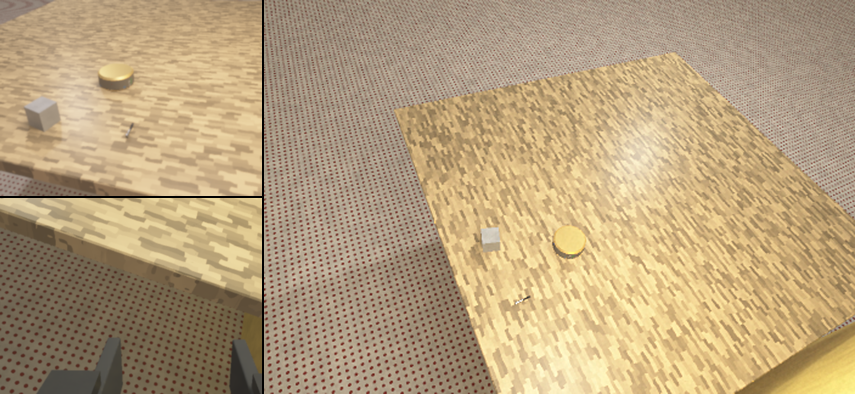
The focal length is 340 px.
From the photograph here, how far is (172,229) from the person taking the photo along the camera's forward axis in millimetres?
428

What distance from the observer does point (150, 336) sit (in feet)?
3.563

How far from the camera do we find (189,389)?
993mm

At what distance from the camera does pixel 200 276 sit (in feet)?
1.261

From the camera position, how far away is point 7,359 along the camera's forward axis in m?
0.981

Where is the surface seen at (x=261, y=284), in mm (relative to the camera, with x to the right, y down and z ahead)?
(154, -13, 391)

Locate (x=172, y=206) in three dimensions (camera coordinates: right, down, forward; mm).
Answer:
(56, -121, 456)

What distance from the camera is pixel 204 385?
1.006 meters

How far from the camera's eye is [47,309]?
3.600ft

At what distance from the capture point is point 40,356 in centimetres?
100.0

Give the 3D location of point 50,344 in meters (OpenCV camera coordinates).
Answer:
(-0.231, 0.140, 1.027)

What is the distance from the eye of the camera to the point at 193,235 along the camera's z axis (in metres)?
0.426
